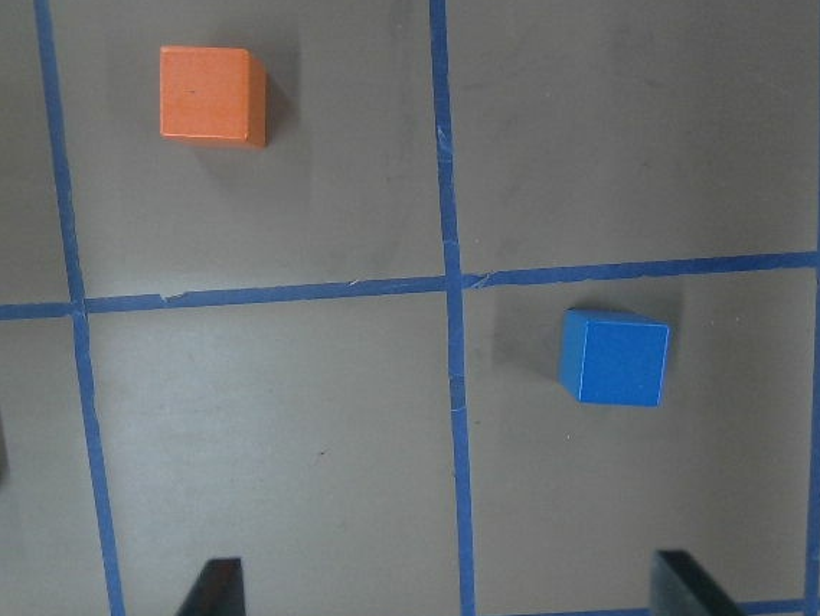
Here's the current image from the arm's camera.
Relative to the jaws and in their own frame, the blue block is 11.3 centimetres to the right, 1.9 centimetres up and 22.6 centimetres forward.
